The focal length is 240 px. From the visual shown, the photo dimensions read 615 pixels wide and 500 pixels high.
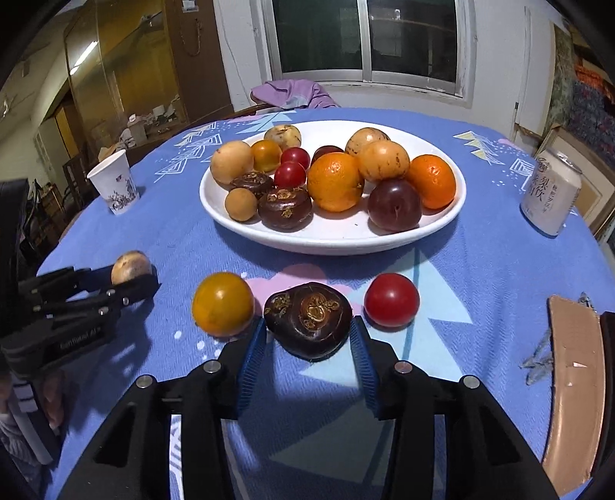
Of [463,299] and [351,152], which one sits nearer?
[463,299]

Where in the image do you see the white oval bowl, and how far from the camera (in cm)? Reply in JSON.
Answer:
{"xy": [334, 241], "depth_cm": 12.8}

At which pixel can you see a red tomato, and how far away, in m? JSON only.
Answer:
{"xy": [391, 300], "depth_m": 0.117}

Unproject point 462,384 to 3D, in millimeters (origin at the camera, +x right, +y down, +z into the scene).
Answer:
(54, 43, 62)

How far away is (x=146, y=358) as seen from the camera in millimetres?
128

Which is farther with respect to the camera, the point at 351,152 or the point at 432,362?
the point at 351,152

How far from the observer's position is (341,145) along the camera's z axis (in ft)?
0.942

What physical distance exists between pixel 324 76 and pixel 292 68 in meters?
0.210

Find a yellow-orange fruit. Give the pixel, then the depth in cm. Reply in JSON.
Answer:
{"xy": [222, 303], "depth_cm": 11.8}

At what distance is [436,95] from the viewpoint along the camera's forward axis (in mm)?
886

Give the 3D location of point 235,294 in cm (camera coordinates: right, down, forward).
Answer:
(-3.9, 1.7, 12.1)

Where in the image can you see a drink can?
(551, 192)

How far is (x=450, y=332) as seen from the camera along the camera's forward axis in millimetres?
123

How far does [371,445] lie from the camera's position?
0.290 feet

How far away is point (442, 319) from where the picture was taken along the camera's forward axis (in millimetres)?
129

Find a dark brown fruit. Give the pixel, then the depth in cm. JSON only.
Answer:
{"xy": [308, 318], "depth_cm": 11.5}

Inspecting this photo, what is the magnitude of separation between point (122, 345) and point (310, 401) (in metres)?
0.148

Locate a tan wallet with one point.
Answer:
(573,381)

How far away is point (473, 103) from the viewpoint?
0.806m

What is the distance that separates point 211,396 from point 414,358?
0.348 feet

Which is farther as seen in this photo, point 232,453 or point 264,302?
point 264,302

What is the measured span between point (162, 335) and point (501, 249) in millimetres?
283

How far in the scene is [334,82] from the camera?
104.1cm
